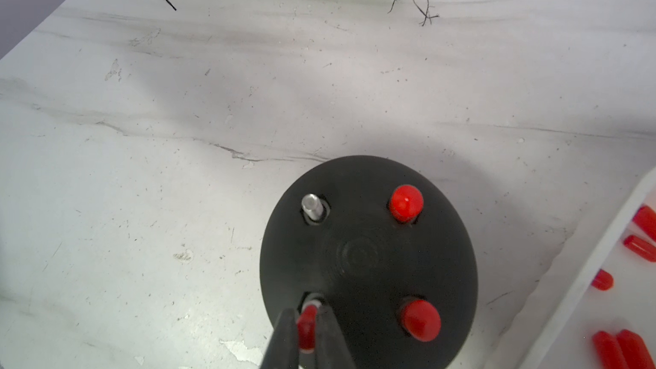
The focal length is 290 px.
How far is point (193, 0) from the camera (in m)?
0.36
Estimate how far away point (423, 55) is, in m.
0.28
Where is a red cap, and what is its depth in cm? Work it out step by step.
Position in the image: (420, 318)
Edge pixels: (409, 333), (433, 306)
Size in pixels = sqrt((433 - 409)^2 + (333 - 306)^2) = 36 px
Actual size ≈ 1.2 cm
Depth = focal length * actual size / size in pixels = 290 * 1.2 / 36 = 9.7 cm
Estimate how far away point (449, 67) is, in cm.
26.8
